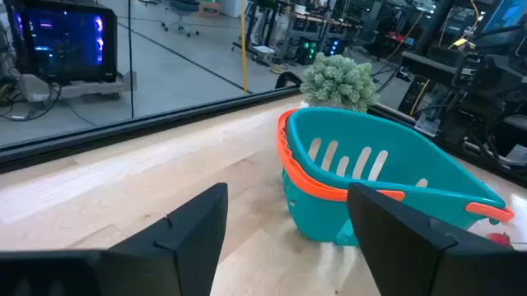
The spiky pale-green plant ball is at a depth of 19.0 inches.
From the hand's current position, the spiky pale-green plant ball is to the right.
